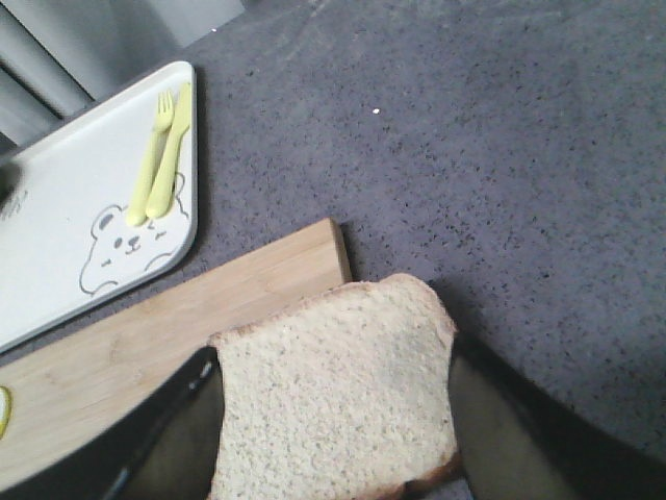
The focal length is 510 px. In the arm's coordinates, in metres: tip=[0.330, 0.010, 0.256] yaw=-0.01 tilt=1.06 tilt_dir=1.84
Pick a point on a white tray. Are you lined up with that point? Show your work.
White tray: at (70, 252)
Going straight down, the gripper lands at: (499, 492)
Error right in the image ≈ -0.332 m
Error up in the image ≈ 0.227 m
Image right, in the arm's axes = (cos(yaw), sin(yaw)) = (cos(-0.01), sin(-0.01)) = (1.000, -0.010)
Image up, in the arm's axes = (-sin(yaw), cos(yaw)) = (0.010, 1.000)
Move = error right × image right + error up × image up = -0.332 × (1.000, -0.010) + 0.227 × (0.010, 1.000) = (-0.330, 0.230) m
Goal = tip + move = (0.330, 0.010) + (-0.330, 0.230) = (0.000, 0.240) m
Length of the move = √((-0.330)² + 0.230²) = 0.402 m
Lined up (within 0.02 m)? 0.402 ≥ 0.02, so no
